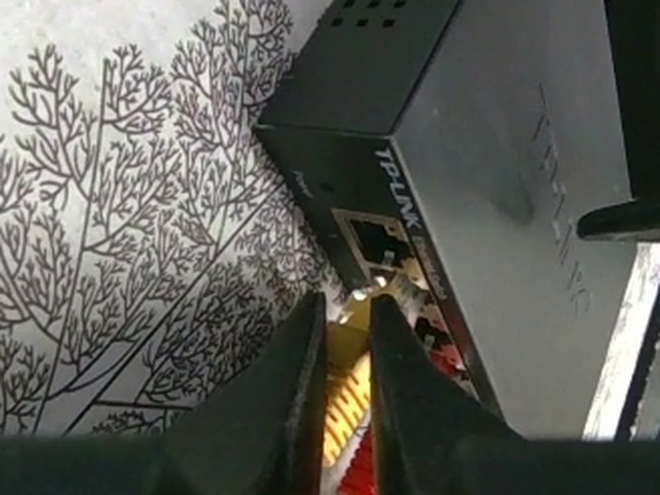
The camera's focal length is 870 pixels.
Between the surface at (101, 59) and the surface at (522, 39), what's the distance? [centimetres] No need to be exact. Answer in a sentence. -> That's roughly 9 centimeters.
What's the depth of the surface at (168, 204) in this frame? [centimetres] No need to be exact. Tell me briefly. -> Looks like 12 centimeters.
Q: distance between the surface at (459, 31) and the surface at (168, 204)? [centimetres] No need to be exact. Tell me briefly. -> Roughly 6 centimeters.
